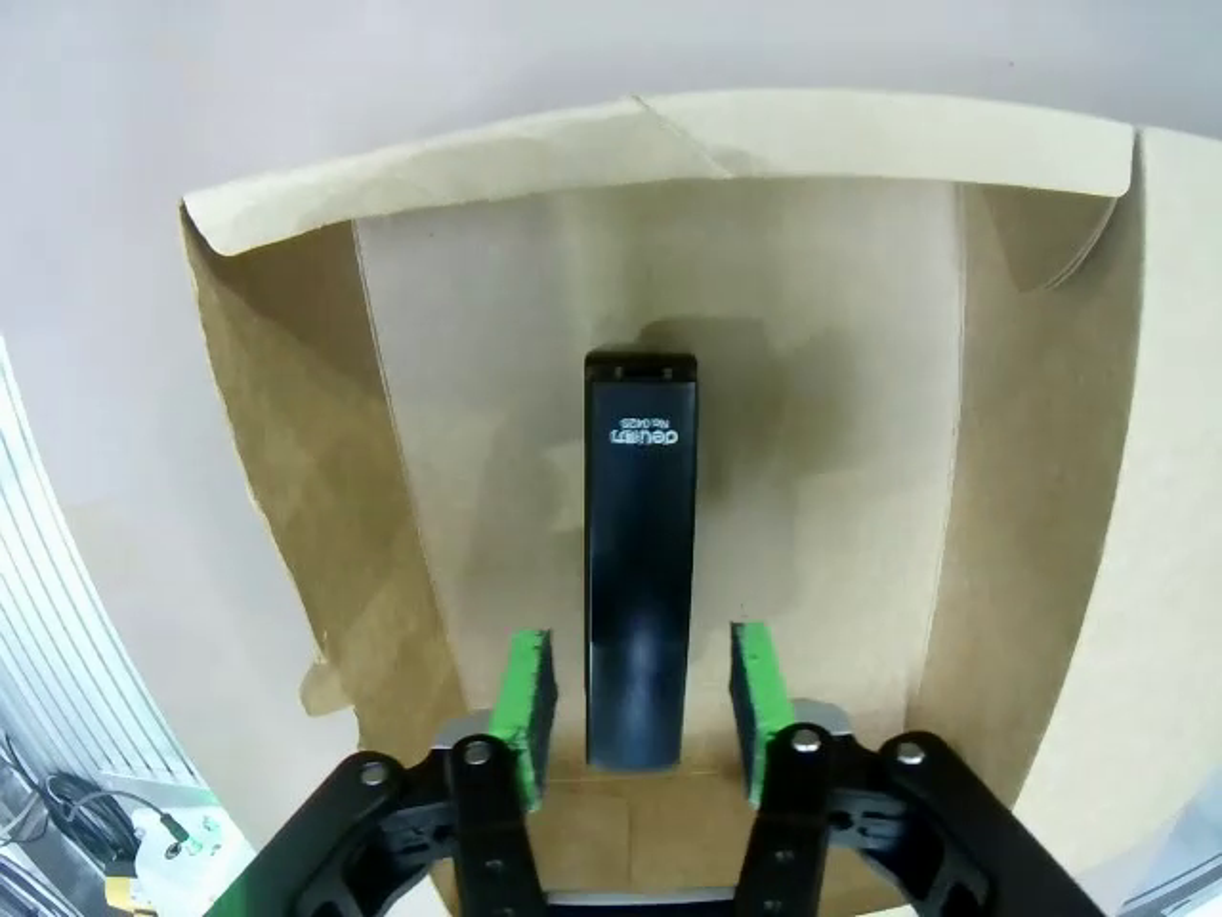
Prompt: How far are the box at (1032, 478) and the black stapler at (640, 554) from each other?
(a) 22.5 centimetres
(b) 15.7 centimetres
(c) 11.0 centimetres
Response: (c)

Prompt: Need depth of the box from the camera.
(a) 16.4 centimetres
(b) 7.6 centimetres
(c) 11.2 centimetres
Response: (a)

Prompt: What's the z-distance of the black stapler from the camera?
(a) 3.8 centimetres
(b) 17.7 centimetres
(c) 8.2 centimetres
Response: (b)

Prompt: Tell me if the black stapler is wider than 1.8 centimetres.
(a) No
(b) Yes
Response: (b)

